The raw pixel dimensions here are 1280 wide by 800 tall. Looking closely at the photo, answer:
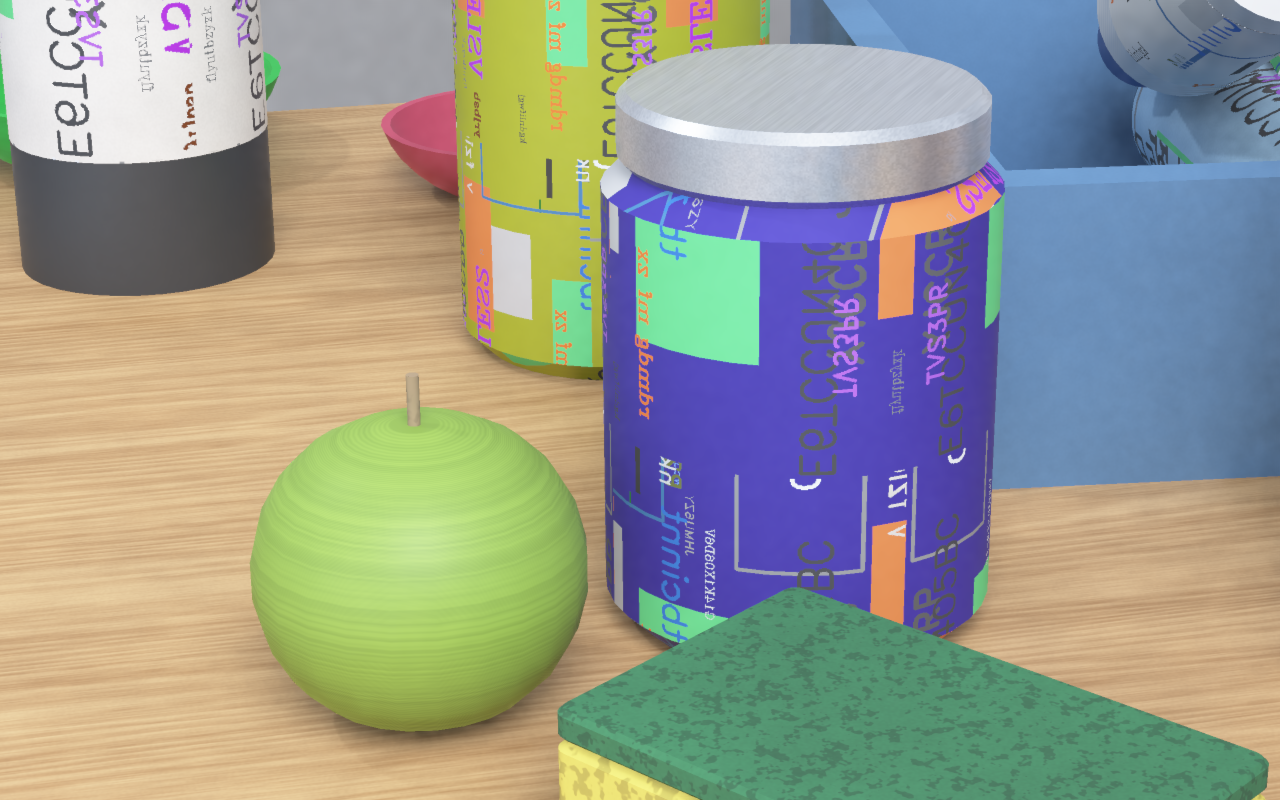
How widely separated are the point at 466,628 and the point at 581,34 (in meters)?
0.218

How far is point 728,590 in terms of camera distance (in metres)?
0.522

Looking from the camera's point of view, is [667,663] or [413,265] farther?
[413,265]

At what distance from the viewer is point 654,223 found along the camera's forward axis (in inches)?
19.88

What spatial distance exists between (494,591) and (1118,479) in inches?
7.89

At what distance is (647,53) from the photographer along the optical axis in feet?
2.145

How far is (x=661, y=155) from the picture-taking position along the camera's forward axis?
1.652 feet

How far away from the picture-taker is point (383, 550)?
0.478 meters

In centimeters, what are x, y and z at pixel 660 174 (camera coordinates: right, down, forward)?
(0.4, -4.4, 50.5)

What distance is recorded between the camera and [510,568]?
48.3 cm

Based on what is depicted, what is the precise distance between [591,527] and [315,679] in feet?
0.407

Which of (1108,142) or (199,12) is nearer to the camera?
(199,12)

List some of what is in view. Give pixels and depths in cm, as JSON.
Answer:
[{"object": "jar", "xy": [800, 335], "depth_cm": 49.9}]

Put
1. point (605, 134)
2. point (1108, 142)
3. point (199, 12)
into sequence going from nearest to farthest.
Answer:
point (605, 134)
point (199, 12)
point (1108, 142)

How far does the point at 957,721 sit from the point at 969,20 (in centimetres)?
42.9

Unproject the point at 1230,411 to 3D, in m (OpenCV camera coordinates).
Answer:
(0.140, 0.003, 0.619)

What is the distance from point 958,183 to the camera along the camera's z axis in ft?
1.667

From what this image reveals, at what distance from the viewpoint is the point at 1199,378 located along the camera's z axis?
61.6 cm
